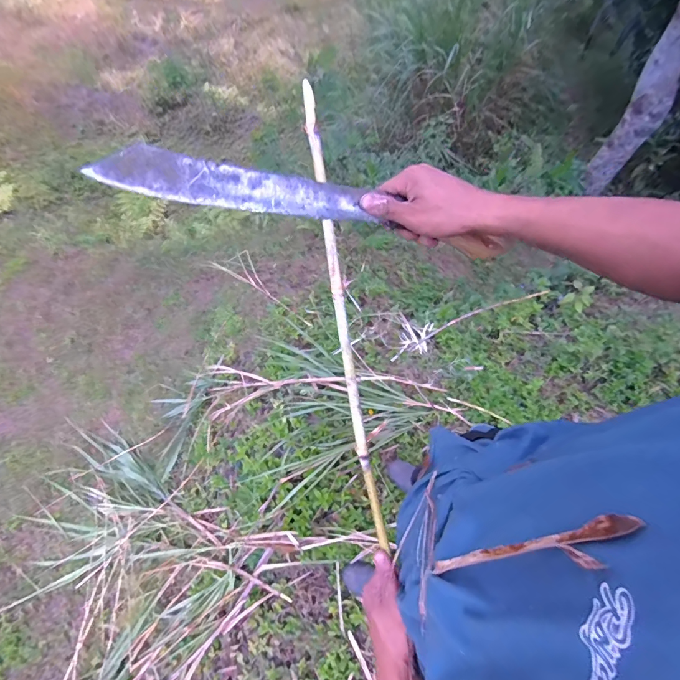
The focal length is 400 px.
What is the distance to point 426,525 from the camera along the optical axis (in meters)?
0.45

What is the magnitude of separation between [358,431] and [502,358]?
144.1cm

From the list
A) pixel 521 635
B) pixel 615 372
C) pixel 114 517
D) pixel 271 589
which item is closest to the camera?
pixel 521 635

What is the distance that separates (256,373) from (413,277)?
4.569 ft

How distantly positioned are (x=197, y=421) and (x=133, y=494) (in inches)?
23.68

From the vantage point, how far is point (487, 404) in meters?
1.56

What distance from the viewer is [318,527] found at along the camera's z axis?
1359 millimetres

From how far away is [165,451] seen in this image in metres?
2.41

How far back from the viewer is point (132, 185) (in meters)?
0.40

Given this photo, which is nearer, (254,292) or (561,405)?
(561,405)

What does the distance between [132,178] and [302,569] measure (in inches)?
52.71

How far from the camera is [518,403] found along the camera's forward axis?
1550 millimetres

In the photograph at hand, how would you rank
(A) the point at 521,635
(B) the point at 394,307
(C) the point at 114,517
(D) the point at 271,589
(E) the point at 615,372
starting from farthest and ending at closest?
1. (C) the point at 114,517
2. (B) the point at 394,307
3. (E) the point at 615,372
4. (D) the point at 271,589
5. (A) the point at 521,635

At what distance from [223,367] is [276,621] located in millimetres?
1224

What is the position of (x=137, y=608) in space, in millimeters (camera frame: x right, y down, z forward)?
(-916, 1211, 1808)

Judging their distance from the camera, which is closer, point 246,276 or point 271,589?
point 271,589

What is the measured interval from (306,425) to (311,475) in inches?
7.07

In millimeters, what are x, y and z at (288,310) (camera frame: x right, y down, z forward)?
(-282, -162, 2194)

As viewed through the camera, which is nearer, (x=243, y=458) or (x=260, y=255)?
(x=243, y=458)

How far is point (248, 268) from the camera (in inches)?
106.04

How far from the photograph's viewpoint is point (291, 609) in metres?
1.32

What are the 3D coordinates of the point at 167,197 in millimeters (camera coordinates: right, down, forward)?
(-174, -144, 404)

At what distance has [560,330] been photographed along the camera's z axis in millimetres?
1782
